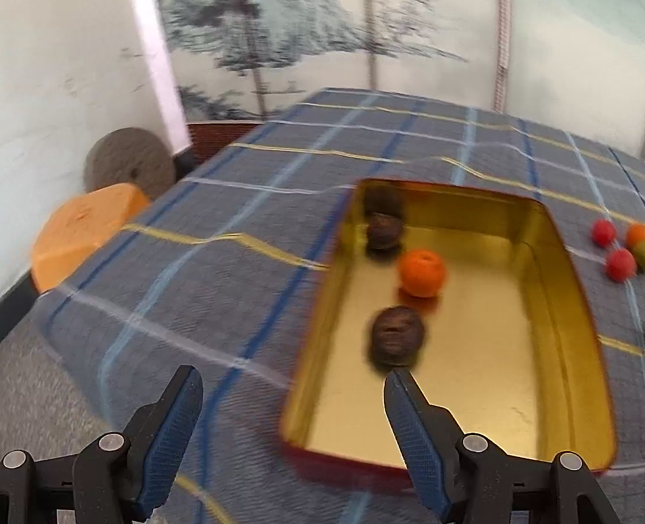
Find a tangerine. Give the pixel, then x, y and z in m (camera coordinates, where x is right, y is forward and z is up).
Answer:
[422,273], at (0.072, 0.245, -0.008)

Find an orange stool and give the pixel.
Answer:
(84, 241)

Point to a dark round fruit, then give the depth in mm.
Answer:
(397,336), 208 mm

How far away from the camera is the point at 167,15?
1.216 m

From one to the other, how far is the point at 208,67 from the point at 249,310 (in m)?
1.506

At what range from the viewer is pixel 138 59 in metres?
1.338

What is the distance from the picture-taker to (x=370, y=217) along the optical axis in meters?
0.307

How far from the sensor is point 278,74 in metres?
1.287

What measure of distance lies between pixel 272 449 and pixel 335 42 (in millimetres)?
1309

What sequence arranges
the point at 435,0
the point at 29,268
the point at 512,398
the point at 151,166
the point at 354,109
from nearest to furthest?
the point at 512,398 < the point at 354,109 < the point at 435,0 < the point at 29,268 < the point at 151,166

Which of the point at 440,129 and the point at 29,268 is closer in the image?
the point at 440,129

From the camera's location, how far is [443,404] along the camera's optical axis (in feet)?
0.641

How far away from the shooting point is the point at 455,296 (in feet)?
0.851

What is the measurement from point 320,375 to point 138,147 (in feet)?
5.195

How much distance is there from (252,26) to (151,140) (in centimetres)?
72.1

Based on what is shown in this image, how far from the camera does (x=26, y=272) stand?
108.7 centimetres

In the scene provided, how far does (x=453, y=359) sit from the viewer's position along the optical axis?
8.62 inches

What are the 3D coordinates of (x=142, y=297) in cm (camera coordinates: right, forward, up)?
(-15.3, 27.0, -2.9)

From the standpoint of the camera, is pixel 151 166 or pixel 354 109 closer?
pixel 354 109

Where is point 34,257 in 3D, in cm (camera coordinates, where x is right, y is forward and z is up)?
(-67.7, 62.6, 1.9)
